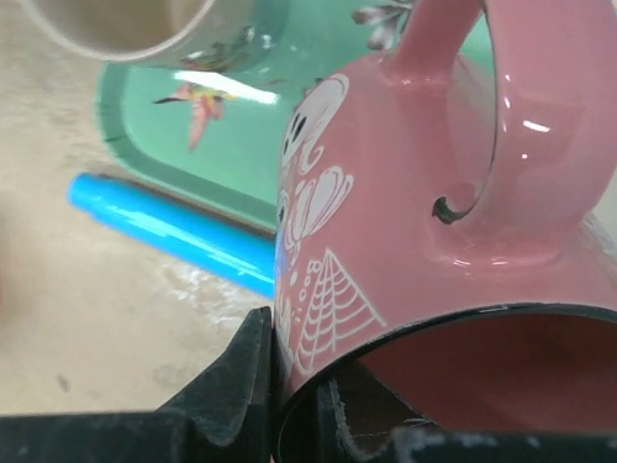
Is the gap between the camera and the spot at (52,1) smaller than 30 centimeters?
A. Yes
B. No
A
The spot at (581,164) is how far from the camera?
A. 8 centimeters
B. 4 centimeters
A
the depth at the spot at (432,400)?
A. 15 centimeters
B. 2 centimeters
C. 8 centimeters
D. 4 centimeters
A
Do you think the spot at (562,205) or the spot at (376,167) is closer to the camera?
A. the spot at (376,167)
B. the spot at (562,205)
B
